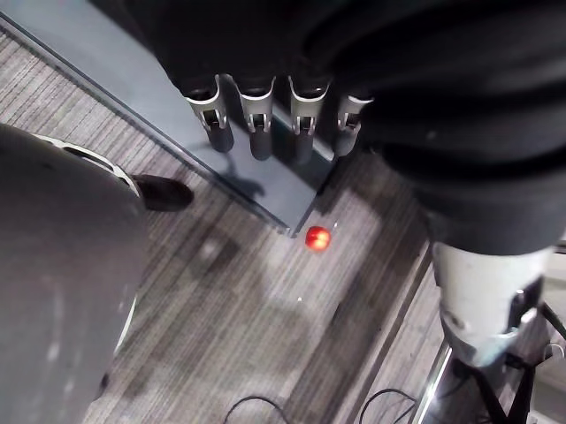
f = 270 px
estimated depth of pixel [60, 197]: 125 millimeters
pixel [306, 397] z distance from camera: 672 millimeters
pixel [301, 367] distance from lens: 664 millimeters
pixel [47, 101] depth value: 464 millimeters
